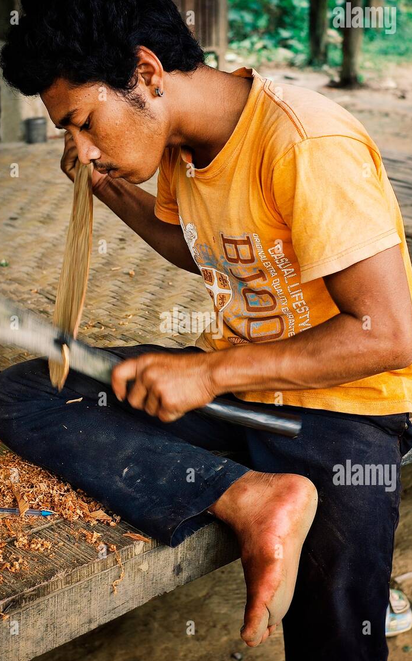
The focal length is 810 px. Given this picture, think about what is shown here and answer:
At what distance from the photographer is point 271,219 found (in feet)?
5.80

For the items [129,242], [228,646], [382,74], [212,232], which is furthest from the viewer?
[382,74]

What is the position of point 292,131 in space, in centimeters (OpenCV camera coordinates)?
(17, -40, 163)

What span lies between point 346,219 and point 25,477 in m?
1.08

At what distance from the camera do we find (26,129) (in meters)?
6.31

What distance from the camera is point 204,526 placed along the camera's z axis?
1.98 metres

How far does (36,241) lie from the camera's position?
4150 mm

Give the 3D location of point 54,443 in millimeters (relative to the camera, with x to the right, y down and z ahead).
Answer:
(-387, 288, 2061)

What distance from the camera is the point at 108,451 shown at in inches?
78.5

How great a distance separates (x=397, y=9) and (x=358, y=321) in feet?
45.4

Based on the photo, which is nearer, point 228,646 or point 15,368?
point 15,368

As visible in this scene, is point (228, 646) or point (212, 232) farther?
point (228, 646)

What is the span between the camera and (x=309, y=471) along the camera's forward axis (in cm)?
190

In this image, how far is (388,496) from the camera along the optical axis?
1.83 meters

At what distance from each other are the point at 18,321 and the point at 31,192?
3.22m

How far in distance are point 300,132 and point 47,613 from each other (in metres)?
1.15

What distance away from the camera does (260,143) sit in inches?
67.8

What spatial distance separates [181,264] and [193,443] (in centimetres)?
57

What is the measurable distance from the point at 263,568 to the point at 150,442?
0.44 m

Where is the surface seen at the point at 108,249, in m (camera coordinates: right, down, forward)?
(-0.48, -0.40, 4.03)

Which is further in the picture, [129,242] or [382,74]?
[382,74]

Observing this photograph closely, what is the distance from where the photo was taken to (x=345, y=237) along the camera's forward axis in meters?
1.56

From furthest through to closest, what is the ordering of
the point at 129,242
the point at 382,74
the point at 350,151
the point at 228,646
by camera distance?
the point at 382,74 → the point at 129,242 → the point at 228,646 → the point at 350,151
